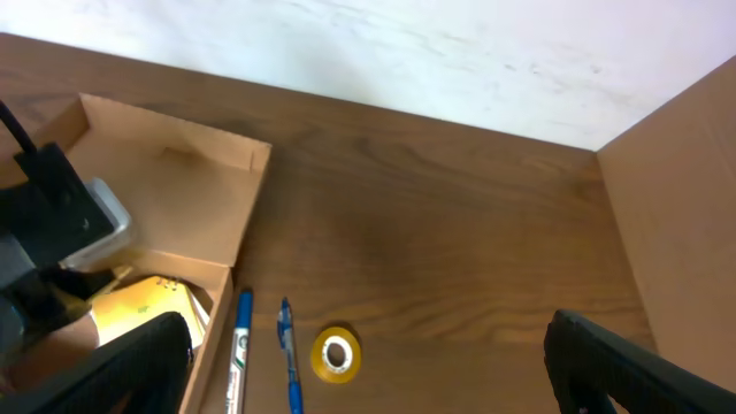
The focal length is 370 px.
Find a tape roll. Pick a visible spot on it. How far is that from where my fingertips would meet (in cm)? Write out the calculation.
Where the fingertips would meet: at (363, 342), depth ≈ 9.5 cm
Tape roll: at (336, 374), depth ≈ 39.8 cm
Ahead = object depth - fingertip depth = 39.8 - 9.5 = 30.3 cm
Right of the fingertips ≈ -3.0 cm
Down from the fingertips ≈ 14.6 cm
Distance = √(ahead² + right² + down²) = √(30.3² + (-3.0)² + 14.6²) = 33.8 cm
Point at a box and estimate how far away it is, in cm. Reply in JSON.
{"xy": [179, 168], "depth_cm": 39.6}
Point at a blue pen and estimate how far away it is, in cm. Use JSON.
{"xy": [284, 327], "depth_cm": 41.4}
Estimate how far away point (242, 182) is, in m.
0.408
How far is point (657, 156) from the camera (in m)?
0.585
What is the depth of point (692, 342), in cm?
50.4
